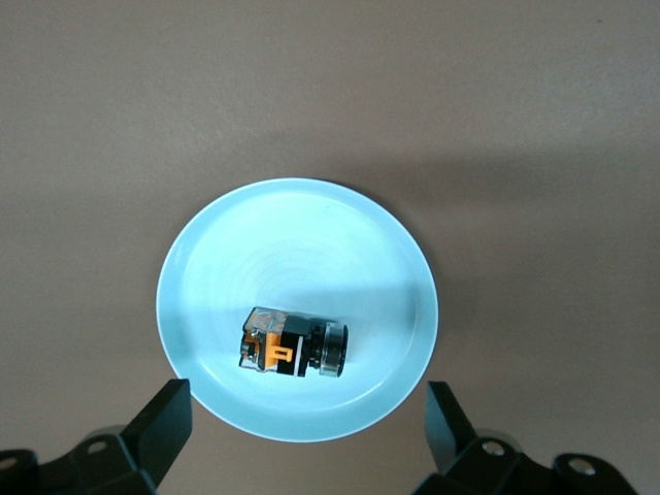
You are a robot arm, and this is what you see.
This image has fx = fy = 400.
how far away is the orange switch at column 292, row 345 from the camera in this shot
around 25 cm
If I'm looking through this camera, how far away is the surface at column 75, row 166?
around 26 cm
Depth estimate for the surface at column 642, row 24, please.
around 23 cm
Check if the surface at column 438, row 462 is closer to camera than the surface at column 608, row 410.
yes
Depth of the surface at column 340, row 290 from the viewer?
around 27 cm
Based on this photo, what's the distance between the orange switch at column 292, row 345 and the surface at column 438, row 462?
around 13 cm
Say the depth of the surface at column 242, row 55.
around 24 cm
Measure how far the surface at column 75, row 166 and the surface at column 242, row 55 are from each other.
around 13 cm
